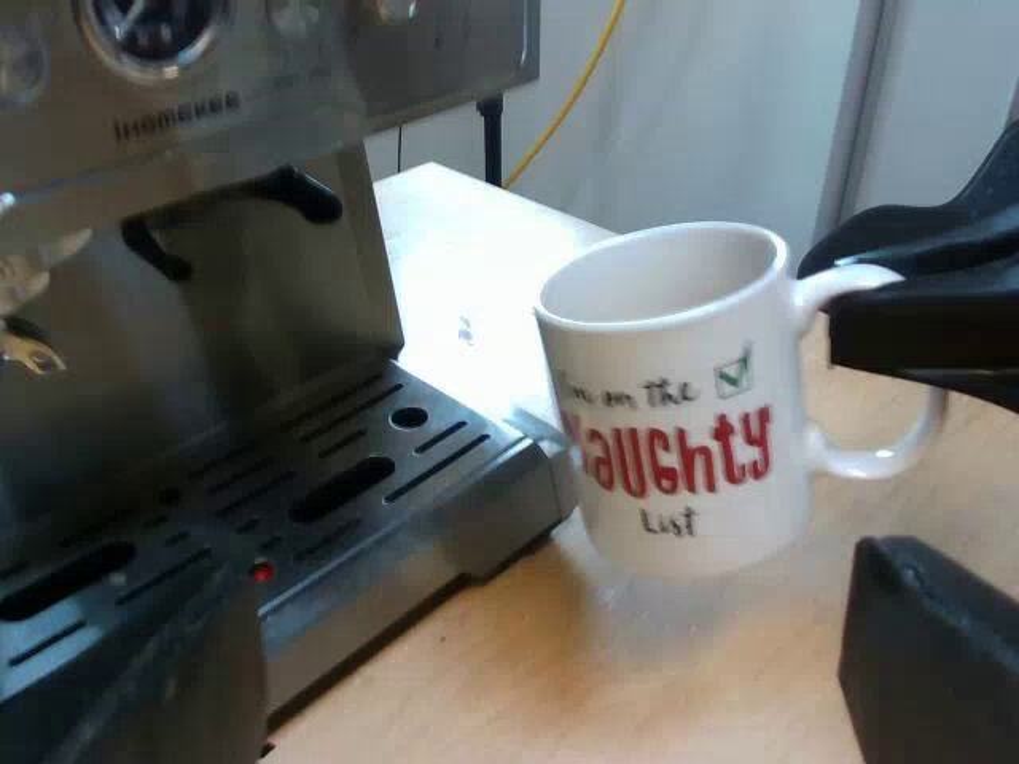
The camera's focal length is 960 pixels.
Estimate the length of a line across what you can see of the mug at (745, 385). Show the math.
Real size ≈ 11.0 cm
Opposite edges: (705, 222), (785, 545)
Size in pixels = √((785 − 705)² + (545 − 222)²) = 333 px
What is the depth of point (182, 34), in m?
0.264
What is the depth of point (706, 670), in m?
0.424
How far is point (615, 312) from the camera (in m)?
0.343
